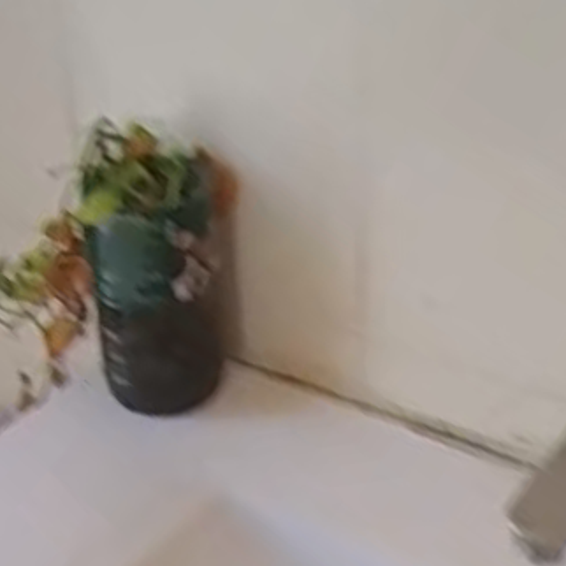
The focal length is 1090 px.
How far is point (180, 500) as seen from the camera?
67.2cm

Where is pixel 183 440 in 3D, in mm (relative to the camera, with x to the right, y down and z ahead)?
(-67, 106, 725)

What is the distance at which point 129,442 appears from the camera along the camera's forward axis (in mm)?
721

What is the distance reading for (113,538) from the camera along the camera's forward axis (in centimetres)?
64.4

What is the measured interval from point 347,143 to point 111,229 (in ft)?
0.504

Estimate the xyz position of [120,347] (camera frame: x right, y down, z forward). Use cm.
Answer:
(-11.3, 4.4, 74.7)

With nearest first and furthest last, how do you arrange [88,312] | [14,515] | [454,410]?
[14,515] → [454,410] → [88,312]

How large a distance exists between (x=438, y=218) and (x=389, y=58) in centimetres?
10.0

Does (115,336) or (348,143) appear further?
(115,336)

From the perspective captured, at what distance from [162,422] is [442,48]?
0.309 m

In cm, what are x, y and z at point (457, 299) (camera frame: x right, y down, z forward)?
(10.7, 1.1, 68.6)

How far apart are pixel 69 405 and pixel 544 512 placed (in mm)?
383

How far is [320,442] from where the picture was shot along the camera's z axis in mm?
717

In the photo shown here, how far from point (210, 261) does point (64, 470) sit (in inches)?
6.61

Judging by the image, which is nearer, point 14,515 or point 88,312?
point 14,515

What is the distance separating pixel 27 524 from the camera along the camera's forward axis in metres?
0.647

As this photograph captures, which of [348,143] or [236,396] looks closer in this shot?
[348,143]

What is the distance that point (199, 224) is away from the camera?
714 millimetres

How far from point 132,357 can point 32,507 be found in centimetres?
12.9

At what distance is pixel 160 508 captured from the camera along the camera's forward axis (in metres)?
0.664

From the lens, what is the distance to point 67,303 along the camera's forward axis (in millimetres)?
835

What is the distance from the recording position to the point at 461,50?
606mm

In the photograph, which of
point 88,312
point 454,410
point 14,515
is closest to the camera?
point 14,515
